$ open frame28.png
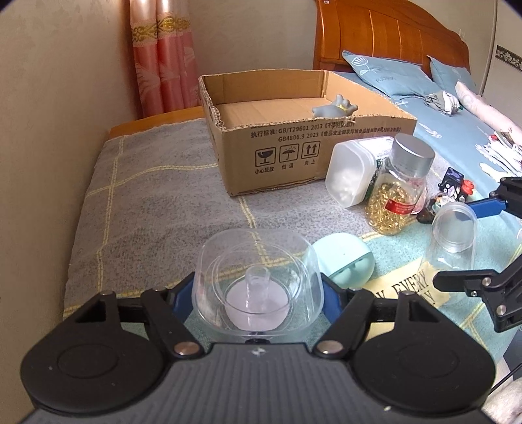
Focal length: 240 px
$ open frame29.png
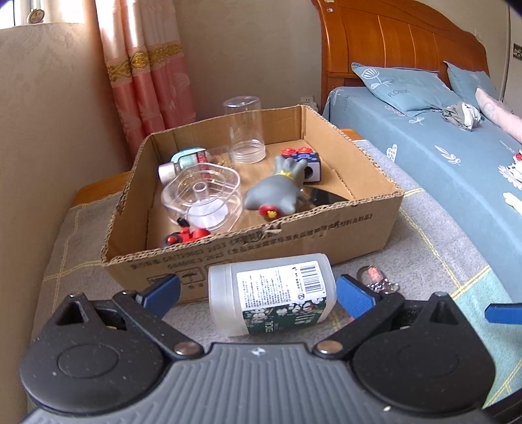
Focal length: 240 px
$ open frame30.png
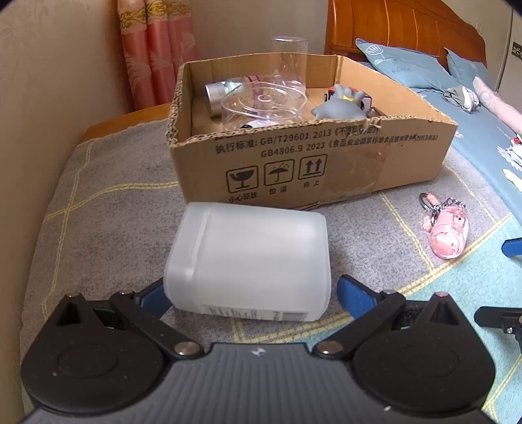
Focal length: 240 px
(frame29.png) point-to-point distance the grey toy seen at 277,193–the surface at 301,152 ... 100 millimetres
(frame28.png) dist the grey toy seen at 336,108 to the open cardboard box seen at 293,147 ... 118 millimetres
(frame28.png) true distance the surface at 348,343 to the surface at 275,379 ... 25 millimetres
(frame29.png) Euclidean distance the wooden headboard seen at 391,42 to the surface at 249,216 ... 1424 millimetres
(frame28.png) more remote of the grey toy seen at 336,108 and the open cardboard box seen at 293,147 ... The grey toy
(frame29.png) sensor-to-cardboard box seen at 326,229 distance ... 179 millimetres
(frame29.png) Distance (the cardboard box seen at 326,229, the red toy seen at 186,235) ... 124 millimetres
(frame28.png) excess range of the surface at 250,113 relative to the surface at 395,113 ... 91 millimetres
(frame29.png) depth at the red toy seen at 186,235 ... 217 millimetres
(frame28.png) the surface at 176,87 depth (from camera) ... 610 millimetres
